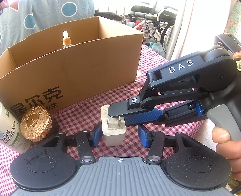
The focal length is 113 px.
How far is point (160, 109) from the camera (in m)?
0.196
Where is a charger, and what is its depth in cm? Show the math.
Pixel: (113, 128)
Opposite edges: (101, 126), (124, 123)
Size in the image = √((124 - 101)² + (126 - 123)²) = 23 px
Physical size ≈ 2.5 cm
Depth = focal length × physical size / size in the image = 113 × 2.5 / 23 = 12.3 cm
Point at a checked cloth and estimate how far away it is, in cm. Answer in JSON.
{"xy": [134, 89], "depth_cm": 22.2}
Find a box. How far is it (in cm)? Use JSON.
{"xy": [72, 71], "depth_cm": 14.2}
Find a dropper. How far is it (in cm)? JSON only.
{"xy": [66, 39], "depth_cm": 21.1}
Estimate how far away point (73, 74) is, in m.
0.147
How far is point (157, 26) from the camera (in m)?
0.944
